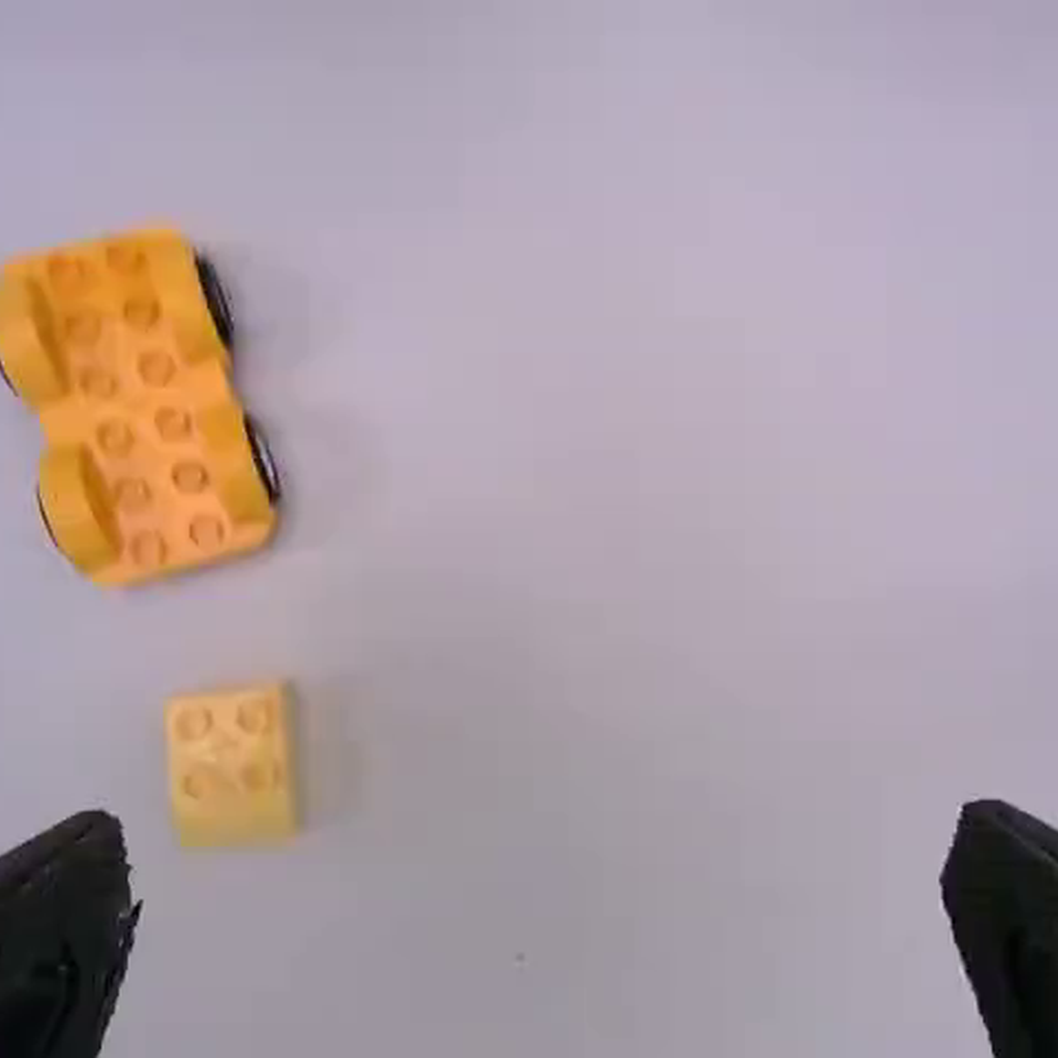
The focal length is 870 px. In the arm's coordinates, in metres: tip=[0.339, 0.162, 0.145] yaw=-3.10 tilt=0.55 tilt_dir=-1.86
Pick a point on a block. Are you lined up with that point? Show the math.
Block: at (232, 765)
Spot straight below the gripper: (433, 688)
Offset right in the image: about -0.057 m
Offset up in the image: about -0.018 m
Image right, in the arm's axes = (cos(yaw), sin(yaw)) = (cos(-3.10), sin(-3.10)) = (-0.999, -0.042)
Image up, in the arm's axes = (-sin(yaw), cos(yaw)) = (0.042, -0.999)
Move = offset right * image right + offset up * image up = -0.057 * (-0.999, -0.042) + (-0.018) * (0.042, -0.999) = (0.056, 0.020) m
Target = tip + move = (0.339, 0.162) + (0.056, 0.020) = (0.395, 0.182) m
Distance to move = sqrt(0.056^2 + 0.020^2) = 0.059 m
Lined up (within 0.02 m)? 0.059 >= 0.02, so no
